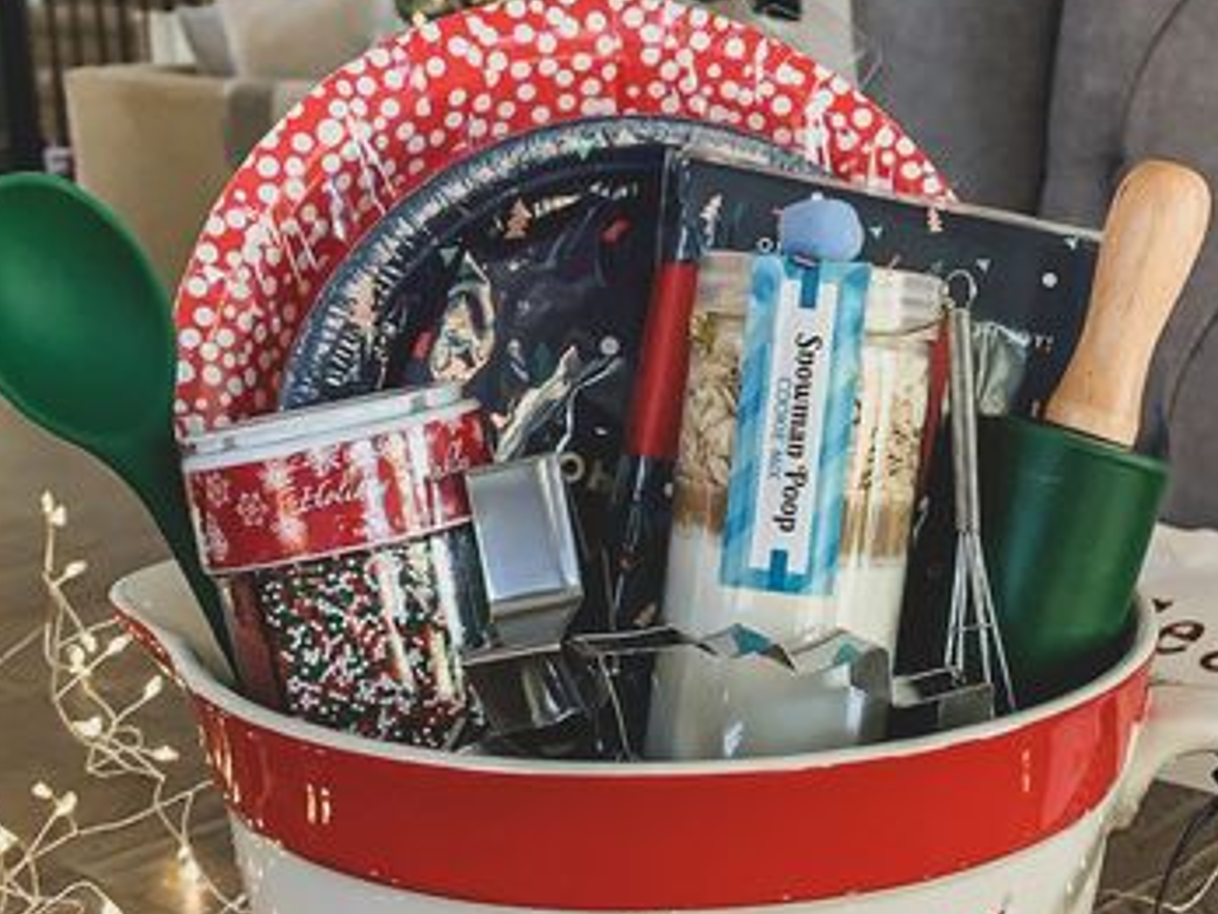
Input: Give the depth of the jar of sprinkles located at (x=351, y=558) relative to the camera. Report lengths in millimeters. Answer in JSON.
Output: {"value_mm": 804}
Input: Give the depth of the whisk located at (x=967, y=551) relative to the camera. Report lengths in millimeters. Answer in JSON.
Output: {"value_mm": 827}
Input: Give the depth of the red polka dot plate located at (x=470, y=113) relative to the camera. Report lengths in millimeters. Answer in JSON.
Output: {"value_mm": 897}
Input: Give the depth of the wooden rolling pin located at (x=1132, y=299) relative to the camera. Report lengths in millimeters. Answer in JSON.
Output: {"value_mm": 840}
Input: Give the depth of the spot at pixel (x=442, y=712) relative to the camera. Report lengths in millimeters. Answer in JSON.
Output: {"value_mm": 820}
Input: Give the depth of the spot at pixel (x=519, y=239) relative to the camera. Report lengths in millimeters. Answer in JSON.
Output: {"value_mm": 889}
